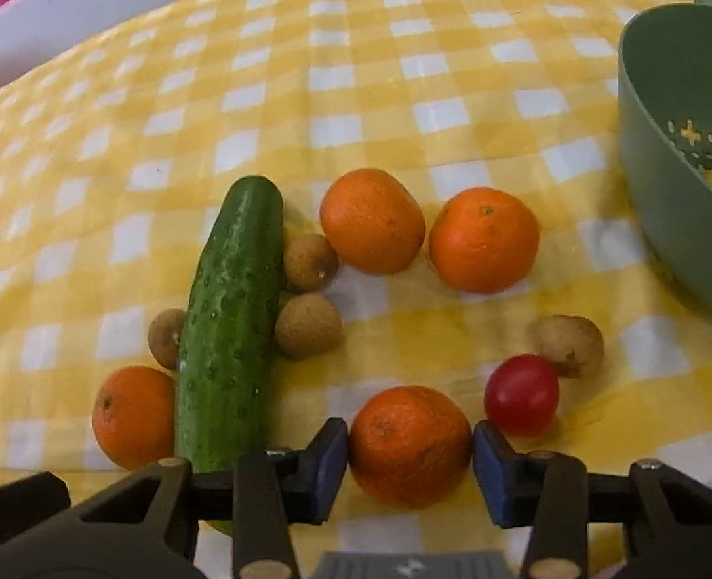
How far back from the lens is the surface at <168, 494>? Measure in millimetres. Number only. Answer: 78
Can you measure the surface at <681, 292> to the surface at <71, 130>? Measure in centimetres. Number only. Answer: 45
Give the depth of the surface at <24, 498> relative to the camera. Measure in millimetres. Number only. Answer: 117
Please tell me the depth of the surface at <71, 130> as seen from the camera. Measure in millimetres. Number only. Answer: 352
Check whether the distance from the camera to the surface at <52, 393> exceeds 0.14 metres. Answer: Yes.
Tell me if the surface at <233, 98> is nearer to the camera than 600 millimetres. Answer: Yes.
